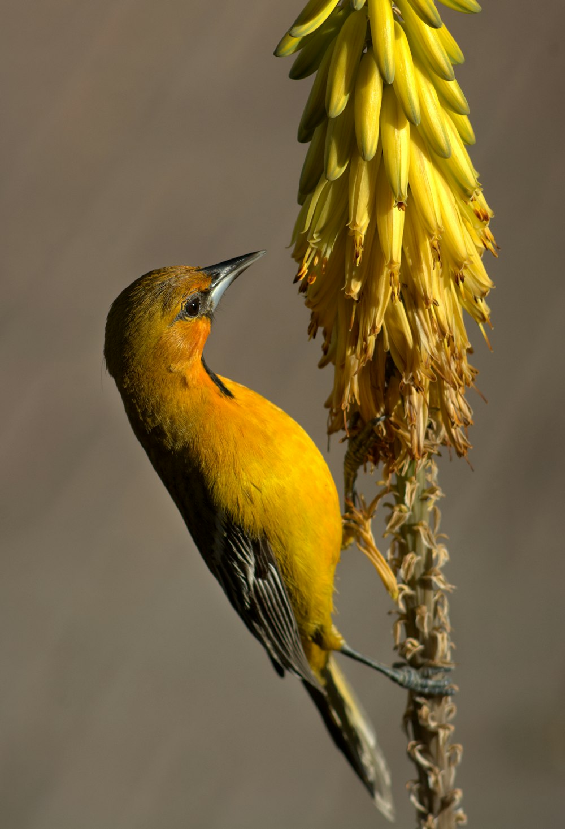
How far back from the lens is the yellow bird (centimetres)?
Looks like 31.0 cm.
